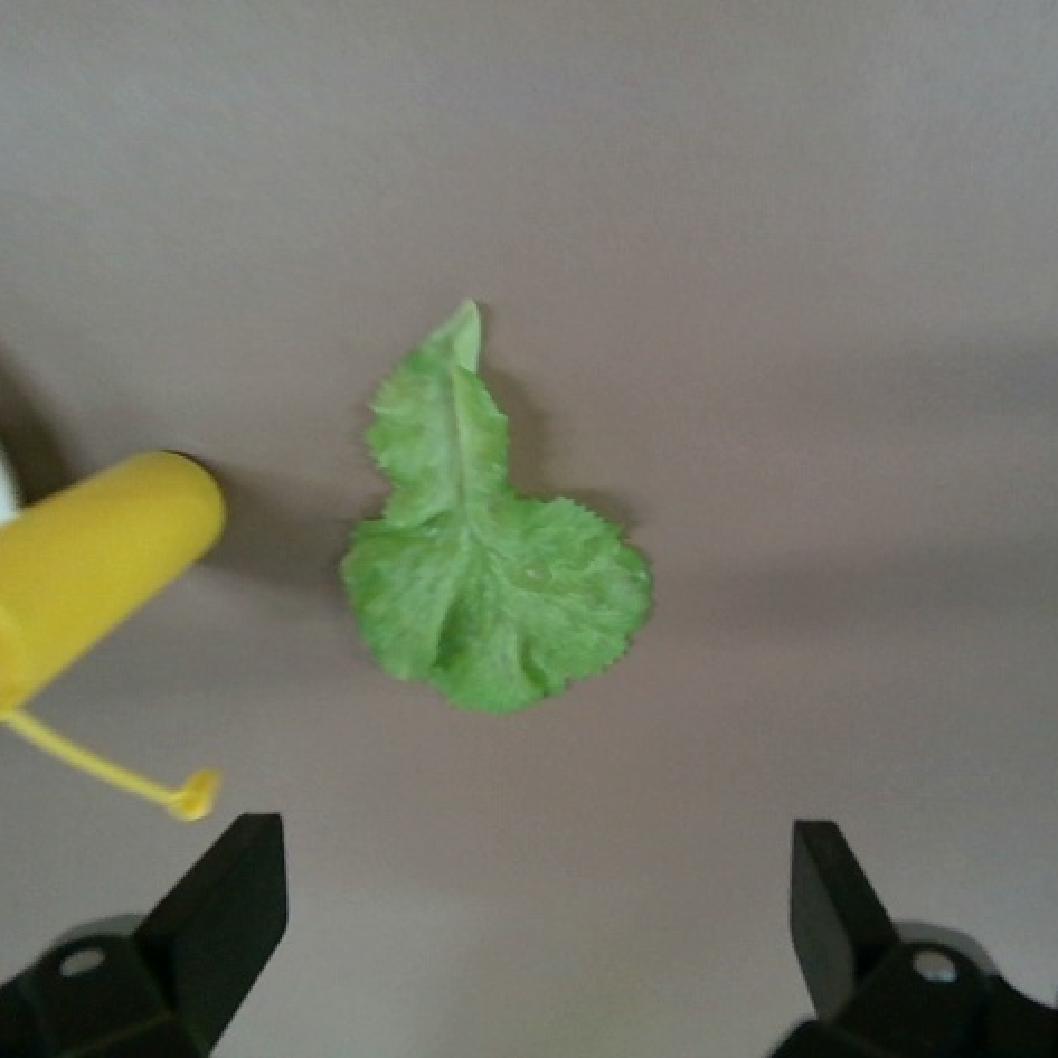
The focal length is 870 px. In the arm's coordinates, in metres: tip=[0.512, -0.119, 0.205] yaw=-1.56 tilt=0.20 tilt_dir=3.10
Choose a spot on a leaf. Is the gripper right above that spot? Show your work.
Leaf: at (490, 593)
Spot straight below the gripper: (574, 531)
Offset right in the picture ~ -0.035 m
Offset up in the picture ~ -0.030 m
Picture right, in the arm's axes = (cos(yaw), sin(yaw)) = (cos(-1.56), sin(-1.56)) = (0.011, -1.000)
Picture up, in the arm's axes = (-sin(yaw), cos(yaw)) = (1.000, 0.011)
Move = offset right * picture right + offset up * picture up = -0.035 * (0.011, -1.000) + (-0.030) * (1.000, 0.011) = (-0.030, 0.035) m
New position = tip + move = (0.512, -0.119) + (-0.030, 0.035) = (0.482, -0.084) m
Length of the move = sqrt((-0.030)**2 + 0.035**2) = 0.046 m
Lined up (within 0.02 m)? 0.046 >= 0.02, so no
